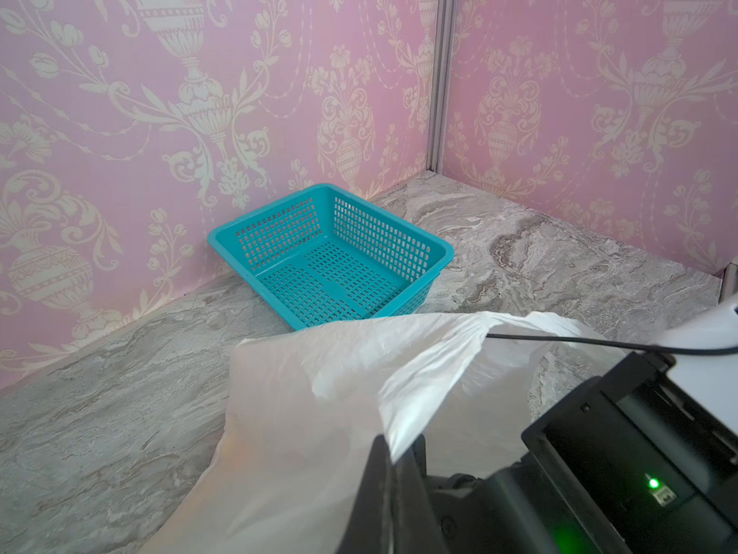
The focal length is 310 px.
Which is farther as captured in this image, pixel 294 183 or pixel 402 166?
pixel 402 166

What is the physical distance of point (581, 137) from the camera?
657 mm

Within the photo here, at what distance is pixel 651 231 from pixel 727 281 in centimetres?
15.7

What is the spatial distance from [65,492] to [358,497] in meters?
0.492

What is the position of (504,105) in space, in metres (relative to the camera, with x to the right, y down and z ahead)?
(0.343, -0.403, 0.749)

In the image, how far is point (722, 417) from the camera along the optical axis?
117 mm

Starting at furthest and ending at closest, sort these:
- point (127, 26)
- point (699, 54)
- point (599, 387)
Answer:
point (699, 54), point (127, 26), point (599, 387)

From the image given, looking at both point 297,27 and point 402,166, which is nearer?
point 297,27

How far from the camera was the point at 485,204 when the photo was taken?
775 millimetres

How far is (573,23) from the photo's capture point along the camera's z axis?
0.582 m

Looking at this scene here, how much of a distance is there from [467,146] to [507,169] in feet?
0.447

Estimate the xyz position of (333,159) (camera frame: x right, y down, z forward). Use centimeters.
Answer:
(-8.0, -25.4, 72.5)

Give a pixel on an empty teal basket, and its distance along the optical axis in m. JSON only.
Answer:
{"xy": [331, 254], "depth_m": 0.659}

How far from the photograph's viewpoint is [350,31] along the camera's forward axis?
0.619 meters

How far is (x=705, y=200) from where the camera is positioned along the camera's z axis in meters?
0.551

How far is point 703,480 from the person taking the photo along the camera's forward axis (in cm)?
11.5

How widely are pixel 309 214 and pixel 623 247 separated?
0.671m

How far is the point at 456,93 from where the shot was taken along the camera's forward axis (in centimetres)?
83.2
